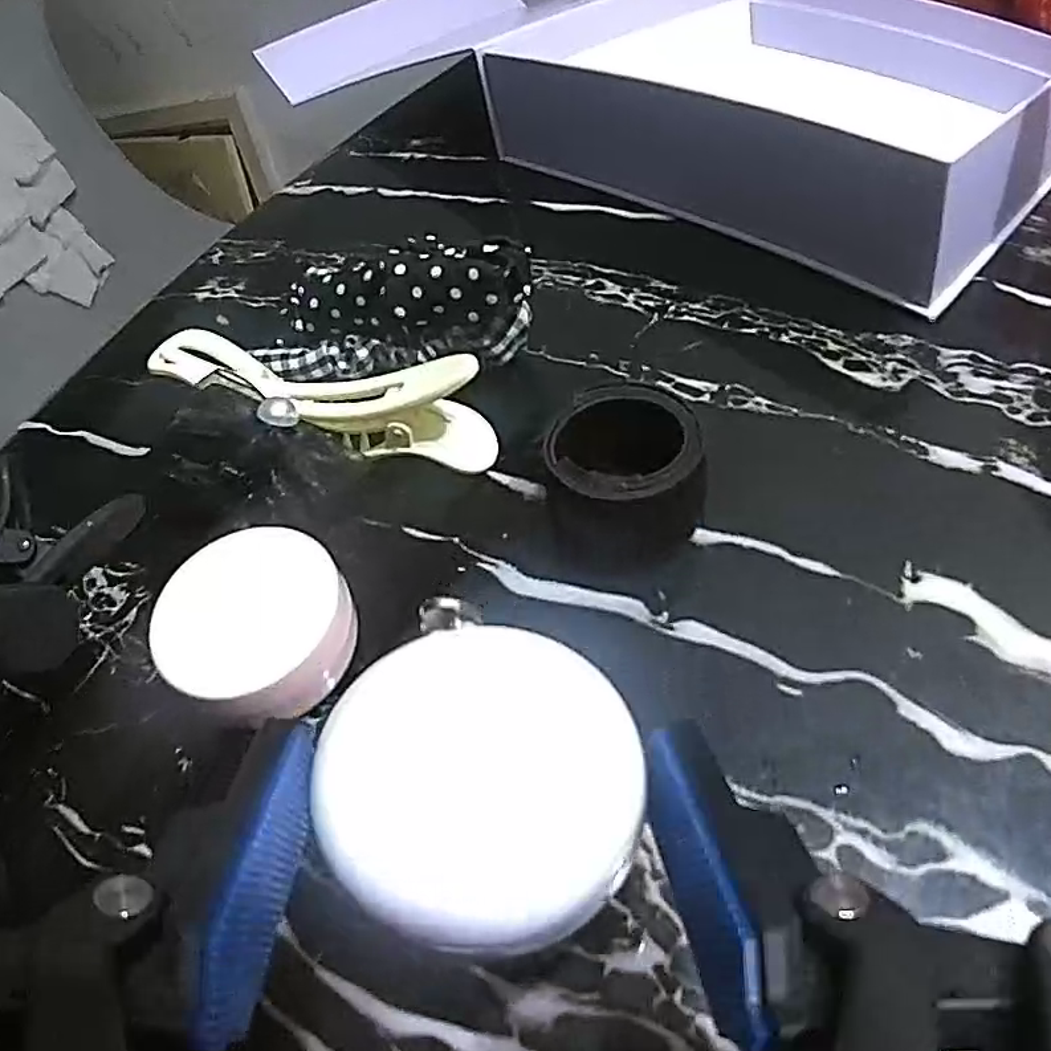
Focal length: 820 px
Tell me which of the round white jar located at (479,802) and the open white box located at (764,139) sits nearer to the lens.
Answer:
The round white jar, by the look of it.
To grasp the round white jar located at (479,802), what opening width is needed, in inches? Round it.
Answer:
2 inches
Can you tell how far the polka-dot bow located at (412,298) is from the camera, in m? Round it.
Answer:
The polka-dot bow located at (412,298) sits about 0.23 meters away.
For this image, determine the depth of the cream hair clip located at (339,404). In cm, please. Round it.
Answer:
Close to 23 centimeters.
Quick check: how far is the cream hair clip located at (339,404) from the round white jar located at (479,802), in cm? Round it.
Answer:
About 15 centimeters apart.
